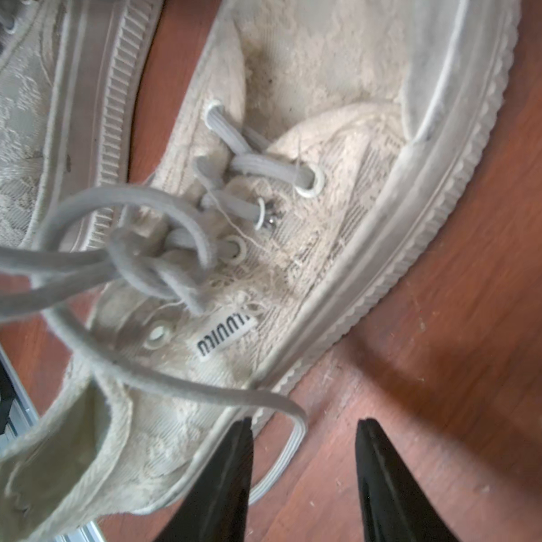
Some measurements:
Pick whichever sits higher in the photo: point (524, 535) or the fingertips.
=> In the photo, the fingertips appear higher than point (524, 535).
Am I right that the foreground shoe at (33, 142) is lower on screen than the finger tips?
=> No.
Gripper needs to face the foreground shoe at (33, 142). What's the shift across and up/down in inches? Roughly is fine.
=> Jog 6 inches to the left and 3 inches up.
